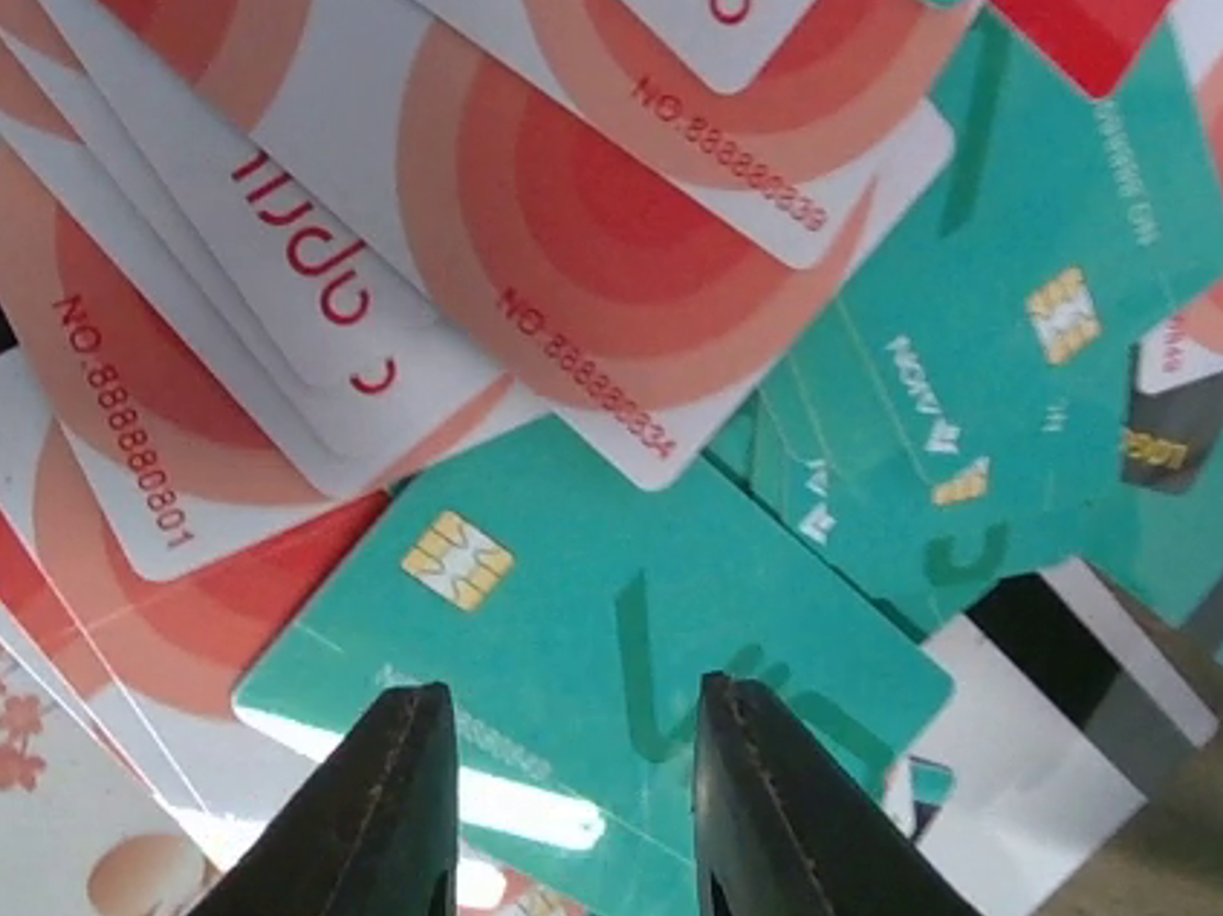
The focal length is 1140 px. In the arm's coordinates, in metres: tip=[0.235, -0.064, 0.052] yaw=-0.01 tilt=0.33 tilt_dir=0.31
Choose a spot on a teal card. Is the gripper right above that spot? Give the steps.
Teal card: pixel (524, 579)
Spot straight below the gripper: (482, 552)
Gap right in the image ≈ 0.004 m
Gap up in the image ≈ -0.004 m
Image right, in the arm's axes = (cos(yaw), sin(yaw)) = (cos(-0.01), sin(-0.01)) = (1.000, -0.010)
Image up, in the arm's axes = (-sin(yaw), cos(yaw)) = (0.010, 1.000)
Move = gap right * image right + gap up * image up = 0.004 * (1.000, -0.010) + (-0.004) * (0.010, 1.000) = (0.004, -0.004) m
Target = tip + move = (0.235, -0.064) + (0.004, -0.004) = (0.239, -0.068) m
Distance to move = sqrt(0.004^2 + (-0.004)^2) = 0.006 m
Lined up (within 0.02 m)? 0.006 < 0.02, so yes
